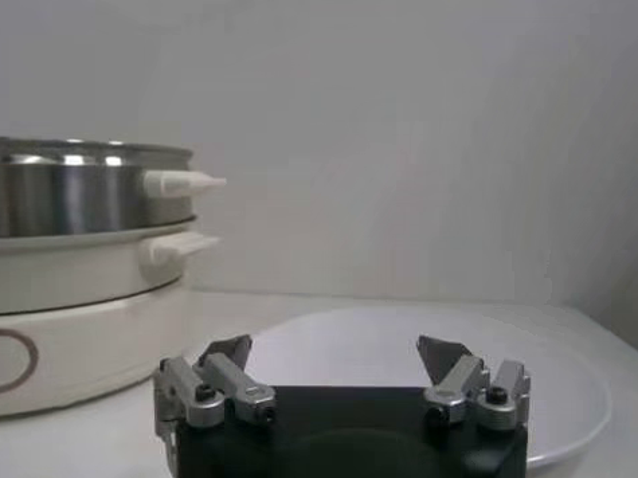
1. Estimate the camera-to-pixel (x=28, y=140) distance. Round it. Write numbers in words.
thirty-two centimetres
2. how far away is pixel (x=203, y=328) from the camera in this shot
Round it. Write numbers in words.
fifty-seven centimetres
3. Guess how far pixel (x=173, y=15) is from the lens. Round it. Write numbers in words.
sixty-nine centimetres
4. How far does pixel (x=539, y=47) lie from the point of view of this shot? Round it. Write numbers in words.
sixty-three centimetres
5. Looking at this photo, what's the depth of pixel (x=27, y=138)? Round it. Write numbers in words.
thirty-two centimetres
